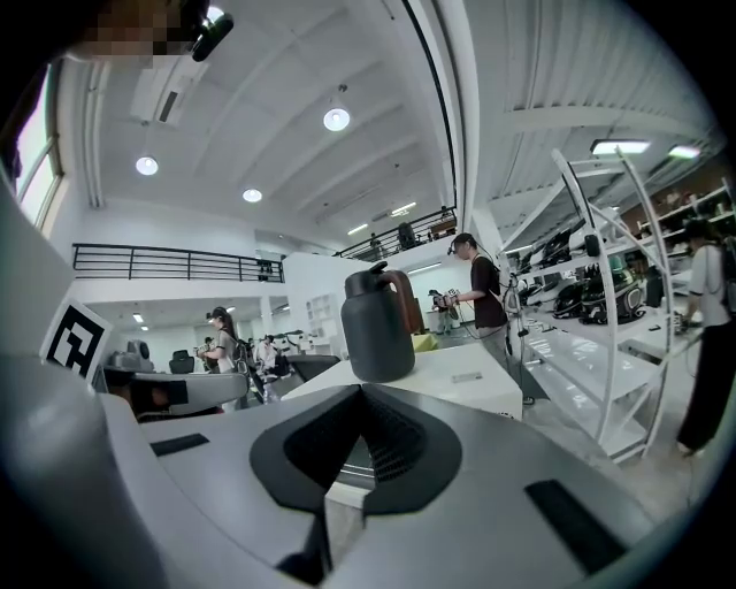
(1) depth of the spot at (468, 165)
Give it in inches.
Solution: Maybe 66.1 in.
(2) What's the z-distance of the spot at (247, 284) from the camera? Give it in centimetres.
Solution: 451.1 cm.
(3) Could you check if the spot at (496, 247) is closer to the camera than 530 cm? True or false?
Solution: true
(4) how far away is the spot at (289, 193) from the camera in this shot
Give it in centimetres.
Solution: Maybe 506.1 cm.
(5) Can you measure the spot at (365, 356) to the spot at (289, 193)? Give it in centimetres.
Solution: About 647.7 cm apart.
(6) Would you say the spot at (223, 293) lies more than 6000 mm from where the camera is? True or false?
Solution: false
